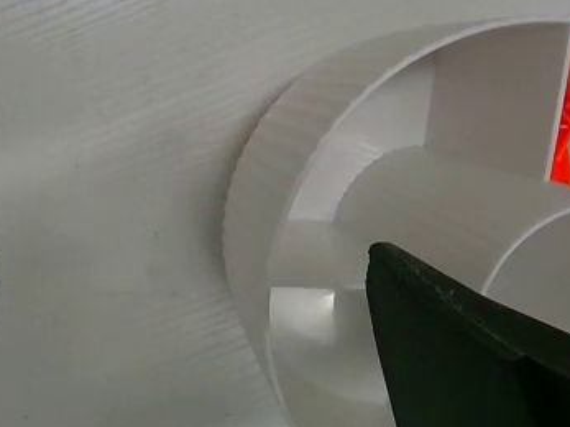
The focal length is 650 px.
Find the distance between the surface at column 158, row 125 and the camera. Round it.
24 cm
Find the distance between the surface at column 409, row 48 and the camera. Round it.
18 cm
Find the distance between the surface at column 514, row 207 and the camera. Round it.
17 cm
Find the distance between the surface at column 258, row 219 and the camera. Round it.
19 cm
